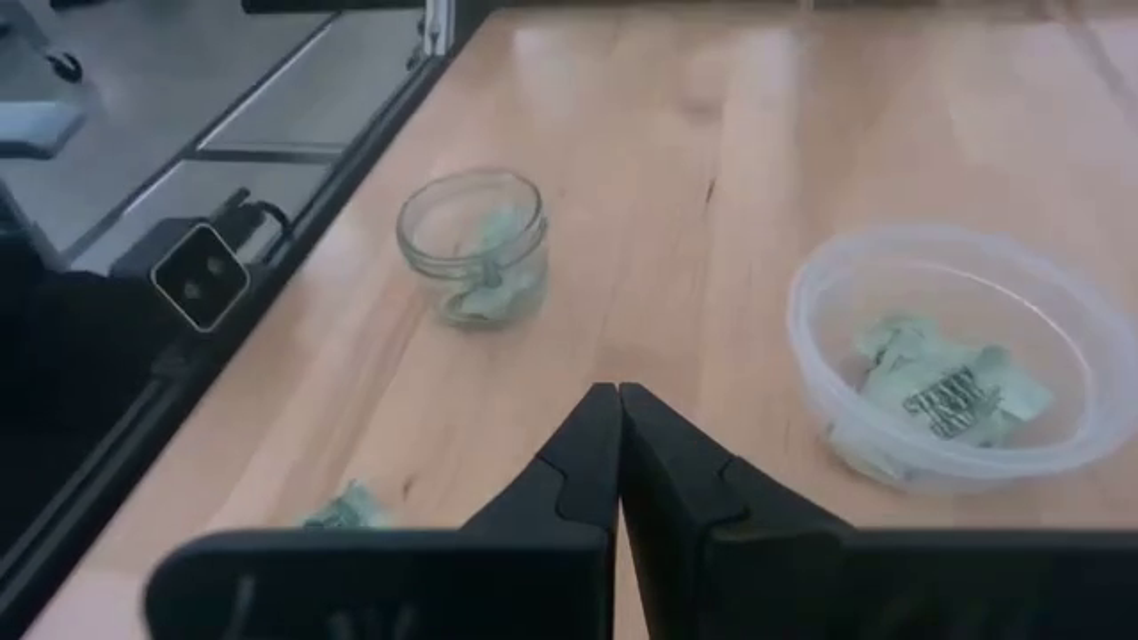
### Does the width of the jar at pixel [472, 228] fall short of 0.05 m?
Nope.

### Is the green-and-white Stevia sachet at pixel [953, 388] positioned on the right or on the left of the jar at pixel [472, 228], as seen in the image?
right

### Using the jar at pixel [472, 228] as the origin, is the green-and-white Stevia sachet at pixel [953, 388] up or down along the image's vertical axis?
down

